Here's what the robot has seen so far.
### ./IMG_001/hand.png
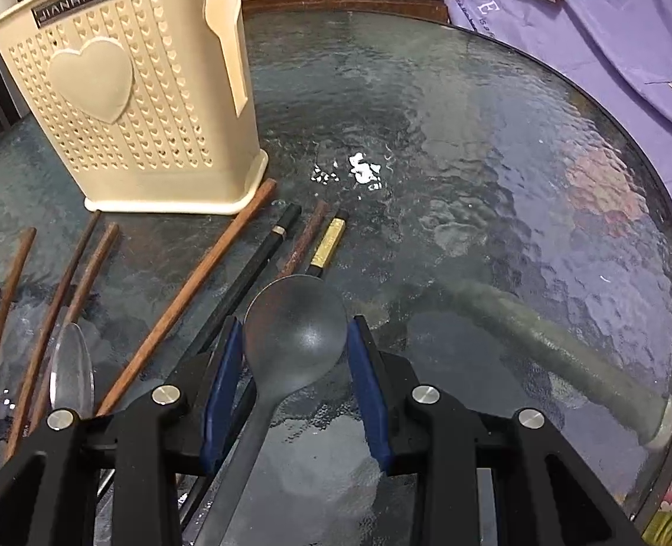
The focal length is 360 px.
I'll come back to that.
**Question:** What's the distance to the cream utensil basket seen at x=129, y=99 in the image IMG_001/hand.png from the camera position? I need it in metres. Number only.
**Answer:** 0.14

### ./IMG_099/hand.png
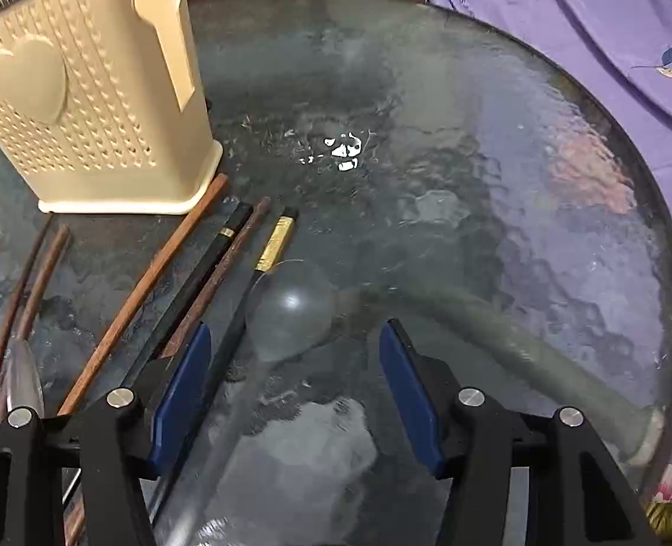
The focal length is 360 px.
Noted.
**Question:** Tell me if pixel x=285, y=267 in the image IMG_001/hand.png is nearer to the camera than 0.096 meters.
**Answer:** no

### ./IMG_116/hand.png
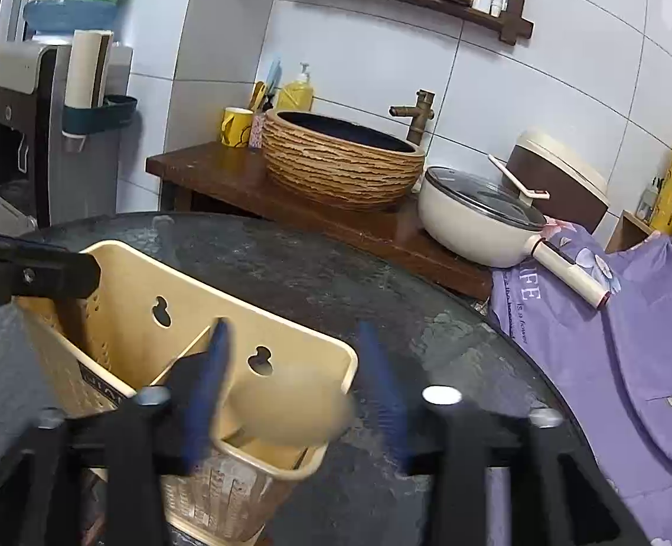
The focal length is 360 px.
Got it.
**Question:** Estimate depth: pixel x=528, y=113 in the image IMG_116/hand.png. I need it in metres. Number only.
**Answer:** 0.88

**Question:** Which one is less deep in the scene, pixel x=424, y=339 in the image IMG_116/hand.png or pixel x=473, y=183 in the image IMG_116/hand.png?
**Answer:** pixel x=424, y=339 in the image IMG_116/hand.png

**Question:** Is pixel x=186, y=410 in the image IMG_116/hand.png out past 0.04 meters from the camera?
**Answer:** yes

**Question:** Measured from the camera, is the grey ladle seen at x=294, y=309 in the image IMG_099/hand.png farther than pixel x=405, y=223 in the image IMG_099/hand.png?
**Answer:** no

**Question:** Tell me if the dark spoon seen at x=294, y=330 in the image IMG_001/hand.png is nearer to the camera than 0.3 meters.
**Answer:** yes

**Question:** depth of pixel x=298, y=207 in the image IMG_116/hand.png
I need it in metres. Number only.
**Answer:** 0.70

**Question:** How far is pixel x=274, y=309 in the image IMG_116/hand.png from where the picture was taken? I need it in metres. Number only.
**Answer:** 0.42

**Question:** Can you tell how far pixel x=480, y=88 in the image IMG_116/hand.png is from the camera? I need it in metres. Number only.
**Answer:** 0.89

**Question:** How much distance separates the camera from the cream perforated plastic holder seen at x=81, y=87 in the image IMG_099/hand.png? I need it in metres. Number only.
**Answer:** 0.11

